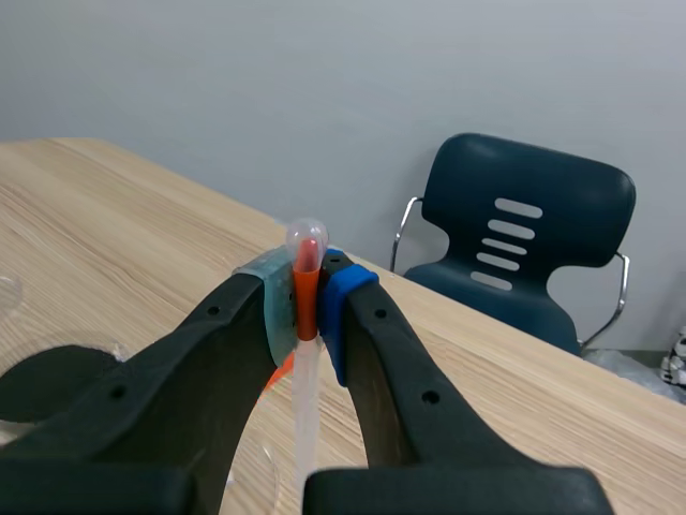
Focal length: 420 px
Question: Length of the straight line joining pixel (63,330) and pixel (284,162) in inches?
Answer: 30.0

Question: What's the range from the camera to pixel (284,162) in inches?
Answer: 40.9

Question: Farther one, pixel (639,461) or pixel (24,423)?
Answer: pixel (639,461)

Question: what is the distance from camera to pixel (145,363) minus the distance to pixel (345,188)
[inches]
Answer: -39.6

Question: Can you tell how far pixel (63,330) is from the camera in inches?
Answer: 13.4

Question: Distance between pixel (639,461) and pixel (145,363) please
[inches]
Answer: 14.9

